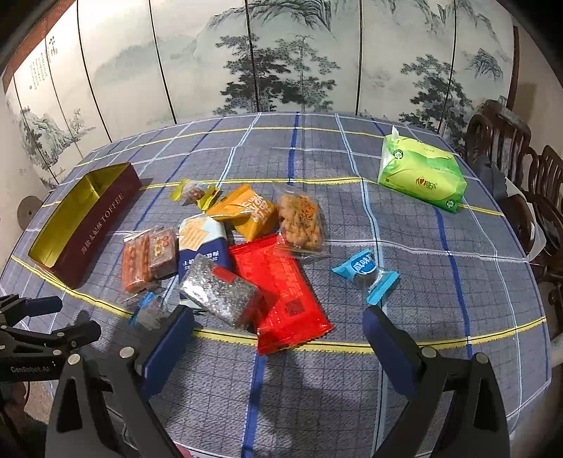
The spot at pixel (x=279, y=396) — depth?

134 millimetres.

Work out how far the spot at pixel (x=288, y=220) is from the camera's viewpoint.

212 millimetres.

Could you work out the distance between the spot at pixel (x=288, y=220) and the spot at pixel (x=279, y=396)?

159 millimetres.

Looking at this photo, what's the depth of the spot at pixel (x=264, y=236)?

219 millimetres.

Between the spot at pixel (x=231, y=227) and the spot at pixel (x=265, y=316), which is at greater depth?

The spot at pixel (x=231, y=227).

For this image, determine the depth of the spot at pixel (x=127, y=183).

298 millimetres.

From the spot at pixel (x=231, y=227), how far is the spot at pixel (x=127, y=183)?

227 millimetres.

